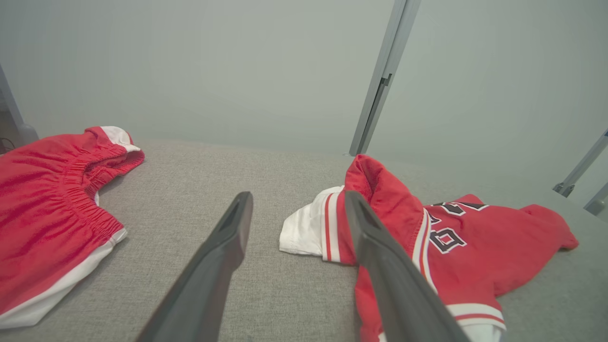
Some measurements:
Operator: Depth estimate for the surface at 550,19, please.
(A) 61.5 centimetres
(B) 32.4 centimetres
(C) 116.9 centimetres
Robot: A
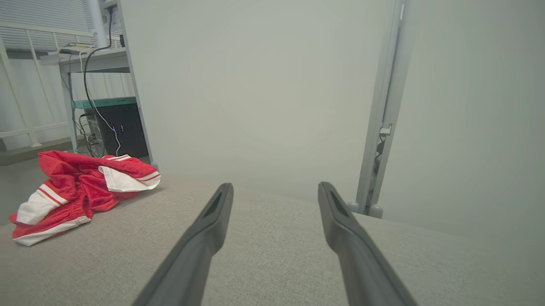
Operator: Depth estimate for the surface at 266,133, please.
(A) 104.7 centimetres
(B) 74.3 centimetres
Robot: B
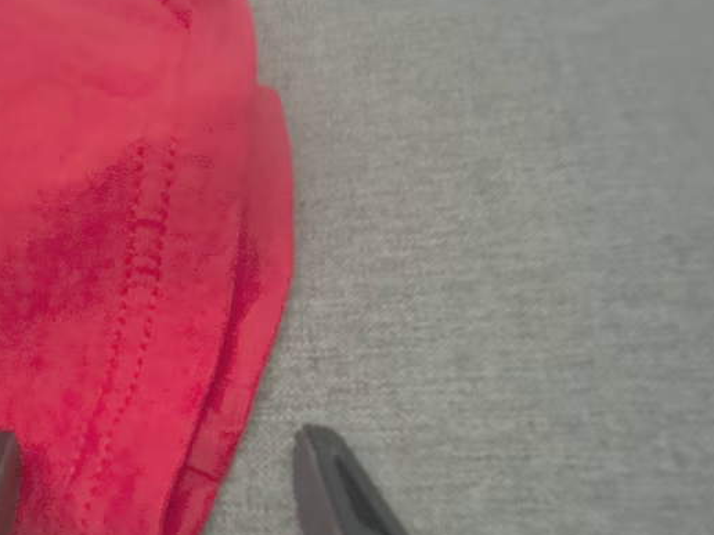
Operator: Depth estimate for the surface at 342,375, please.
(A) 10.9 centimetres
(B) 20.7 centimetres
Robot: A
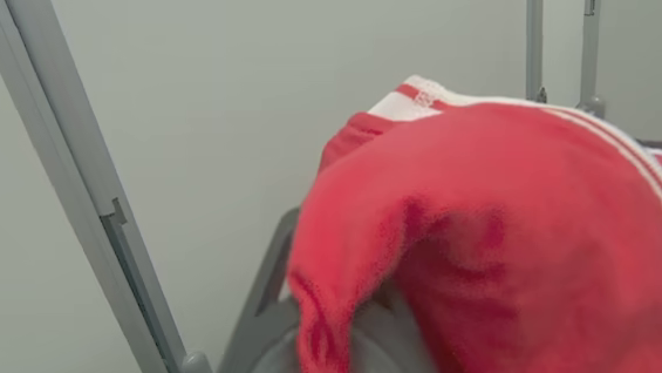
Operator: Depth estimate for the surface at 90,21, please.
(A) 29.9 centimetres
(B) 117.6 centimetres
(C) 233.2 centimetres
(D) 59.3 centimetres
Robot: D
